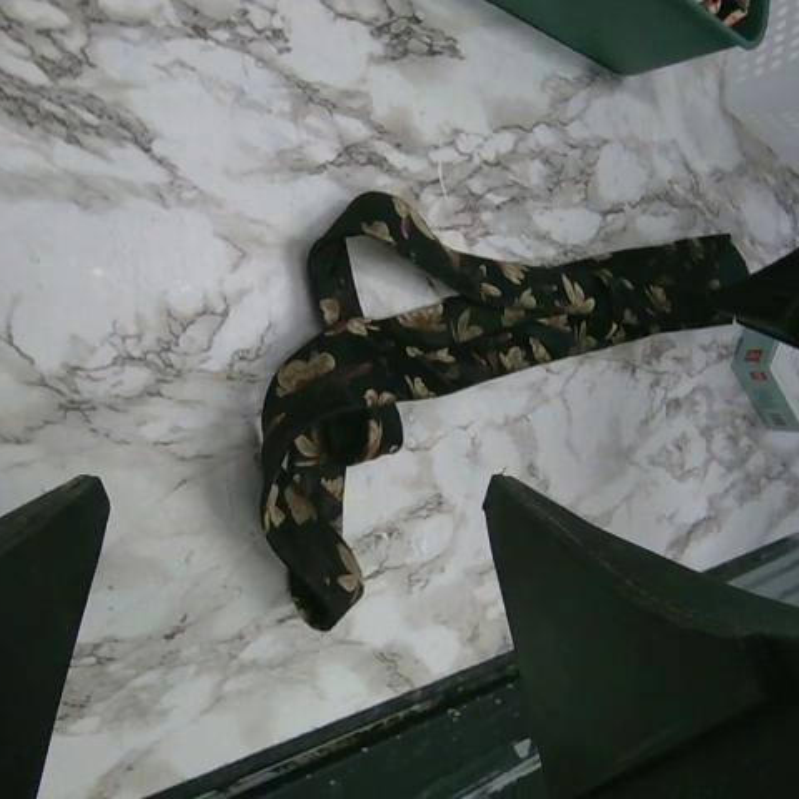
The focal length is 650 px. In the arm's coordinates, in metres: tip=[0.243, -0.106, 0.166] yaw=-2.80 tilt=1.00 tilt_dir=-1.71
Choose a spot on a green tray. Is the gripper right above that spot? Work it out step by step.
Green tray: pixel (631, 37)
Going straight down, the gripper lands at: (95, 441)
Error right in the picture ≈ 0.320 m
Error up in the picture ≈ 0.246 m
Picture right, in the arm's axes = (cos(yaw), sin(yaw)) = (cos(-2.80), sin(-2.80)) = (-0.942, -0.335)
Picture up, in the arm's axes = (-sin(yaw), cos(yaw)) = (0.335, -0.942)
Move = error right × picture right + error up × picture up = 0.320 × (-0.942, -0.335) + 0.246 × (0.335, -0.942) = (-0.219, -0.339) m
Target = tip + move = (0.243, -0.106) + (-0.219, -0.339) = (0.024, -0.445) m
Distance to move = √((-0.219)² + (-0.339)²) = 0.404 m
Lined up (within 0.02 m)? 0.404 ≥ 0.02, so no
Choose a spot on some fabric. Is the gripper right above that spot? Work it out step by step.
Fabric: pixel (513, 317)
Going straight down, the gripper lands at: (95, 441)
Error right in the picture ≈ 0.254 m
Error up in the picture ≈ 0.067 m
Picture right, in the arm's axes = (cos(yaw), sin(yaw)) = (cos(-2.80), sin(-2.80)) = (-0.942, -0.335)
Picture up, in the arm's axes = (-sin(yaw), cos(yaw)) = (0.335, -0.942)
Move = error right × picture right + error up × picture up = 0.254 × (-0.942, -0.335) + 0.067 × (0.335, -0.942) = (-0.217, -0.148) m
Target = tip + move = (0.243, -0.106) + (-0.217, -0.148) = (0.026, -0.254) m
Distance to move = √((-0.217)² + (-0.148)²) = 0.263 m
Lined up (within 0.02 m)? 0.263 ≥ 0.02, so no
